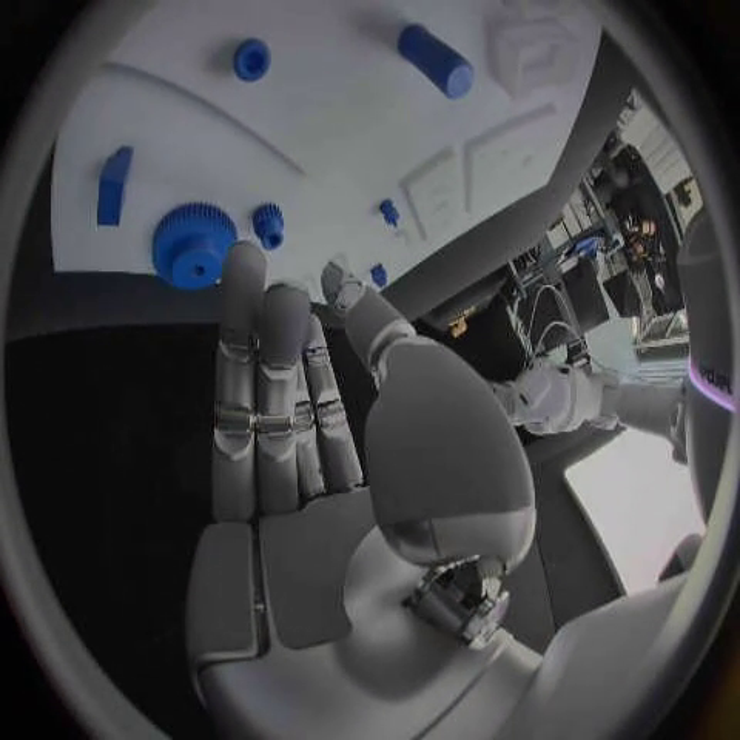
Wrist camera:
Which one is farther, camera-wise: the big blue gear at pixel (196, 245) or the spot at (336, 187)?
a) the big blue gear at pixel (196, 245)
b) the spot at (336, 187)
Answer:
b) the spot at (336, 187)
camera to the small gear at pixel (270, 224) distance pls
a) 118 millimetres
b) 206 millimetres
c) 361 millimetres
d) 67 millimetres
Answer:
a) 118 millimetres
Between the spot at (242, 193) and the spot at (489, 227), how much farther out is the latter?
a) 106 millimetres
b) 198 millimetres
Answer:
b) 198 millimetres
Tell me if the spot at (418, 272) is nearer to the camera than 800 millimetres.
a) No
b) Yes
Answer:
b) Yes
Depth comparison between the spot at (480, 162) and the spot at (202, 282): which is farther?
a) the spot at (480, 162)
b) the spot at (202, 282)
Answer:
a) the spot at (480, 162)
